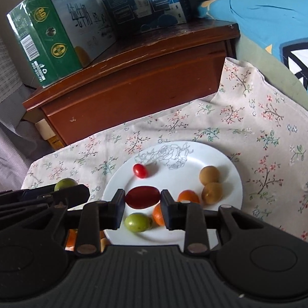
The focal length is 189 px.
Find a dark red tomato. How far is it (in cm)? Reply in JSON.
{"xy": [142, 197], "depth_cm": 13.9}
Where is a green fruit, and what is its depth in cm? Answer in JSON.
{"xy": [137, 222], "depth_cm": 22.2}
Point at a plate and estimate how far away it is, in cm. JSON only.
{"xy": [194, 154], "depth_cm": 29.6}
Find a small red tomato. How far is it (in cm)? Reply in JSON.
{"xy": [140, 170], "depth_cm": 29.8}
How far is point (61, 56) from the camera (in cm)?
31.1
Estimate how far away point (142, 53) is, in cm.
31.4
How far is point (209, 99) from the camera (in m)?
0.386
